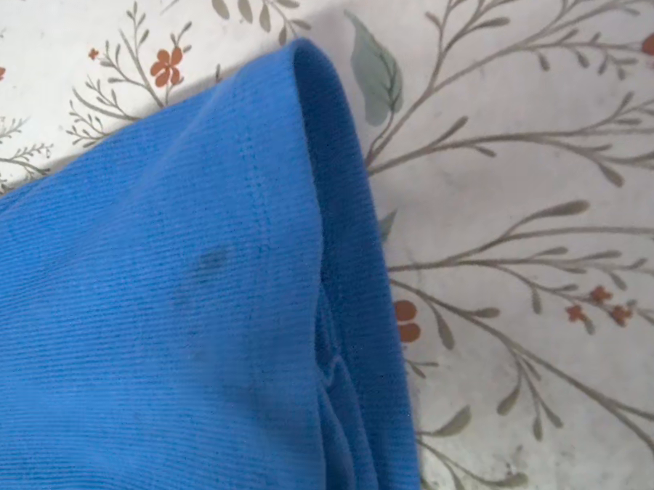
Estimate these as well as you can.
Question: The surface at [450, 470] is how far from the camera (centimeters)? Answer in a sentence.
Answer: Seen from the camera, the surface at [450, 470] lies at a depth of 13.4cm.

Question: The surface at [490, 85] is how far from the camera (centimeters)? Answer in a sentence.
Answer: Measured from the camera, the surface at [490, 85] is 13.7cm away.

Question: distance camera the surface at [194, 194]
Measure in centimeters. Answer in a sentence.
Answer: The range from the camera to the surface at [194, 194] is 13.3cm.

Question: What's farther from the viewpoint: the surface at [22, 217] or the surface at [185, 387]? Answer in a sentence.
Answer: Of the surface at [22, 217] and the surface at [185, 387], the one with the larger depth is the surface at [22, 217].

Question: Compute the depth of the surface at [491, 418] in camera coordinates. Measure in centimeters. Answer in a sentence.
Answer: Looking through the camera, the surface at [491, 418] is about 13.2cm away.

Question: What's the camera's distance to the surface at [577, 341] (centimeters)? Answer in a sentence.
Answer: The surface at [577, 341] appears at a camera distance of 12.9cm.

